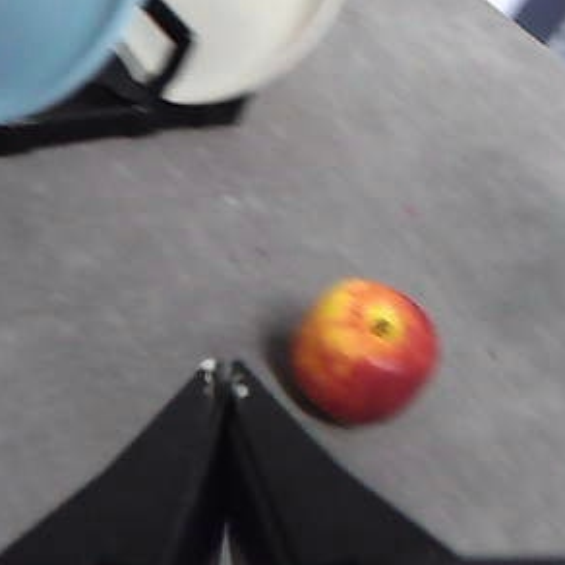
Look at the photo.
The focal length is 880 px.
Estimate the distance from the camera to the apple at <364, 351>. Give it in inches. Roughly is fine.
Answer: 18 inches
will need to grip the apple at <364, 351>, how wide is it
Give it in inches. Roughly is fine.
Answer: 3 inches
